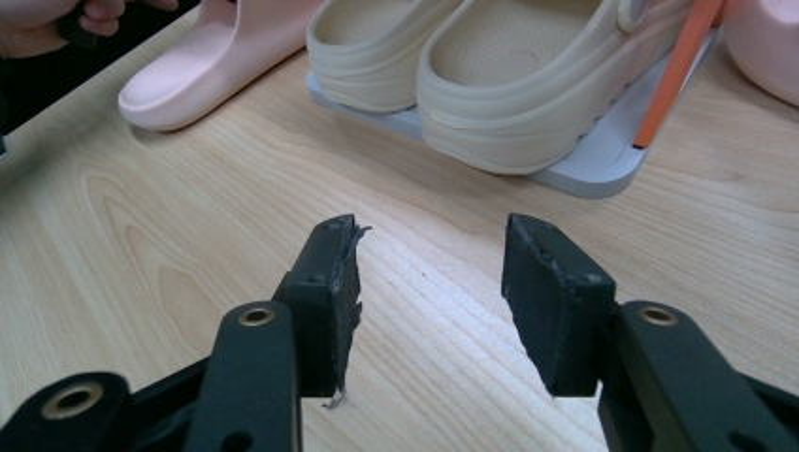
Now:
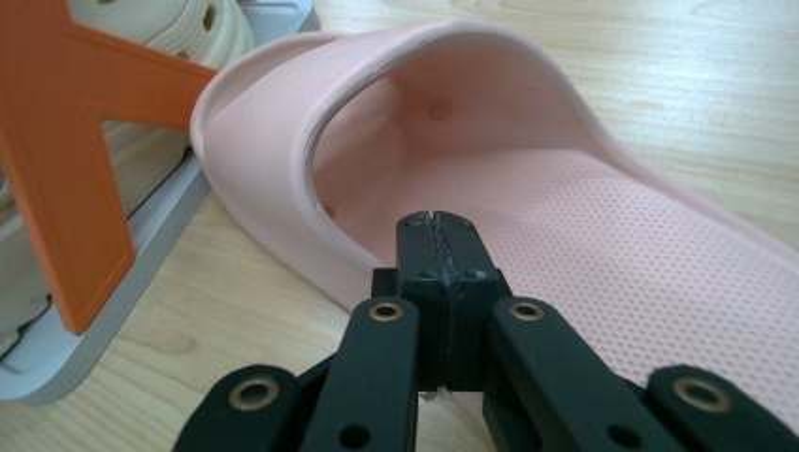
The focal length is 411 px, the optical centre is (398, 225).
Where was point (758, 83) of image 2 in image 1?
out of view
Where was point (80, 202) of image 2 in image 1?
[700, 36]
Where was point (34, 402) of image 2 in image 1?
[599, 191]
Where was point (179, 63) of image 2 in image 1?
out of view
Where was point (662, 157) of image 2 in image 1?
out of view
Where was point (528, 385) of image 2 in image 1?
on the gripper
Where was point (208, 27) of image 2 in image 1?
out of view
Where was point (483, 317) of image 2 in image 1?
on the gripper
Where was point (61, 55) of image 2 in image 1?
out of view
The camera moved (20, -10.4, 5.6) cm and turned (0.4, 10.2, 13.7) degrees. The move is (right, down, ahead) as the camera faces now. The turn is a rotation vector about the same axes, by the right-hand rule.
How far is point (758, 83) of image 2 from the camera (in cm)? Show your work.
Match in image 1: out of view, so can't triangulate
Depth ≈ 16.5 cm
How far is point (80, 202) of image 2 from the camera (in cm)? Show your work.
Match in image 1: (700, 36)
Lens distortion: small
Corrected for the turn = (700, 36) rotated by (-0.4, -10.2, -13.7) degrees = (554, 5)
Shift in x = 554 - 80 = 474 px
Pixels from centre = 554 - 398 = 156 px
Depth = (focal length * move right - pixels from centre * move ahead) / shift = (411 * 20 - 156 * 5.6) / 474 = (8220 - 873.6) / 474 = 7346.4 / 474 = 15.5 cm
